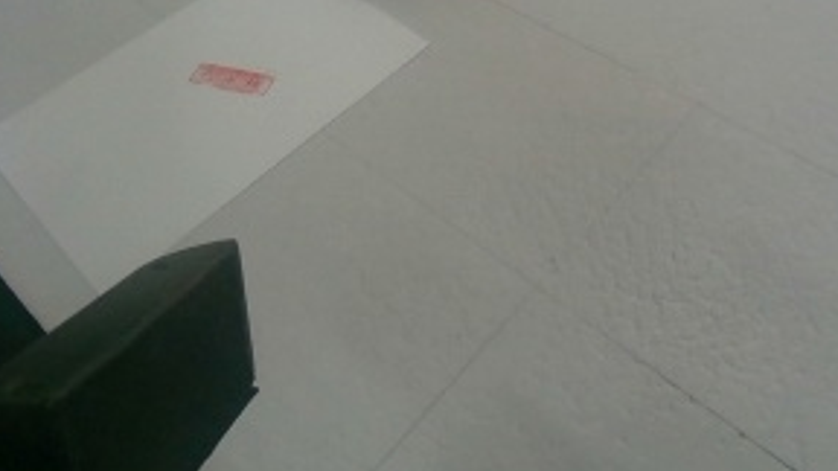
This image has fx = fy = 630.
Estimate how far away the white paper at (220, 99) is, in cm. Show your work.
Real size ≈ 14.7 cm
Endpoints: (38, 216), (366, 6)
Apparent size = √((366 - 38)² + (216 - 6)²) = 389 px
Depth = focal length · real size / apparent size = 630 · 14.7 / 389 = 23.8 cm
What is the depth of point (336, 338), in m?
0.189
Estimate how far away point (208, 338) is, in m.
0.077
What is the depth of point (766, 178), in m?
0.207
